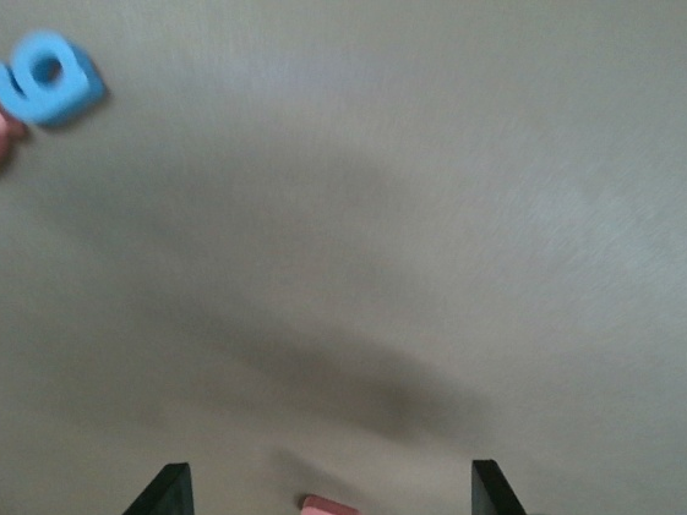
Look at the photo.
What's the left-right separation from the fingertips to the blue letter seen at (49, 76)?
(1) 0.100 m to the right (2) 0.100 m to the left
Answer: 2
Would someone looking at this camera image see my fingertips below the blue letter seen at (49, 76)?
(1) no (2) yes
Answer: 2
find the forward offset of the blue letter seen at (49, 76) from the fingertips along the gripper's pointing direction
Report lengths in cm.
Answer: 1.9 cm.
